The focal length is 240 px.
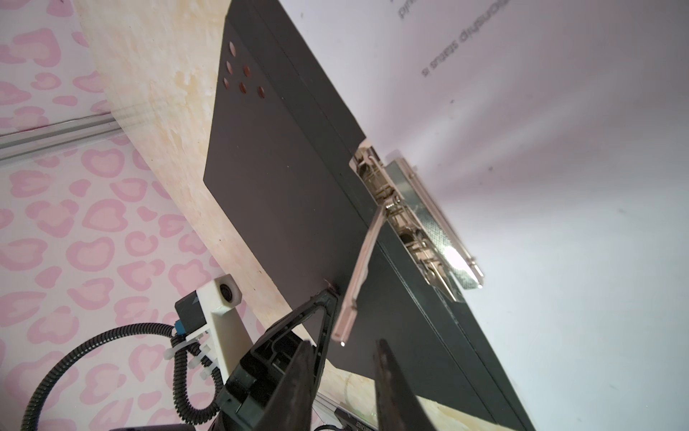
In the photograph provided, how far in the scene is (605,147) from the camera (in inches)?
2.83

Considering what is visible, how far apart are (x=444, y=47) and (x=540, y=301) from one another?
0.347 ft

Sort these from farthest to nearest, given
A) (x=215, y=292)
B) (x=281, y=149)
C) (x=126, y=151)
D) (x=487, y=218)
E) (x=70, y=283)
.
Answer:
(x=126, y=151) > (x=70, y=283) > (x=215, y=292) > (x=281, y=149) > (x=487, y=218)

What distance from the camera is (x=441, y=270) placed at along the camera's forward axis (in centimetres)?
13.3

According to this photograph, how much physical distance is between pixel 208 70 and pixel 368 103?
15.3cm

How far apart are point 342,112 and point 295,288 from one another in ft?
0.728

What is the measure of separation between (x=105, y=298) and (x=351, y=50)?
670mm

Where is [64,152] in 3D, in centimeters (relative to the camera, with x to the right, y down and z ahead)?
(-59.4, -12.9, 51.2)

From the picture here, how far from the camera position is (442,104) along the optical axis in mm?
92

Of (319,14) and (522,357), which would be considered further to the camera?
(522,357)

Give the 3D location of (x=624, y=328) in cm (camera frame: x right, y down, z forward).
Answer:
(10.7, 4.0, 9.1)

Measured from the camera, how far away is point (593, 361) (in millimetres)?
103

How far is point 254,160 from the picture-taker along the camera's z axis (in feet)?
0.674

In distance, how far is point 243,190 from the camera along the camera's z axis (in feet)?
0.825

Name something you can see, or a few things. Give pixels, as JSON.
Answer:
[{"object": "raised lever", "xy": [358, 272]}]

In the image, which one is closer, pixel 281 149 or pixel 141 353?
pixel 281 149

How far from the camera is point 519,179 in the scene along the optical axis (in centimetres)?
8.9

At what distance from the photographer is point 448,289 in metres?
0.136
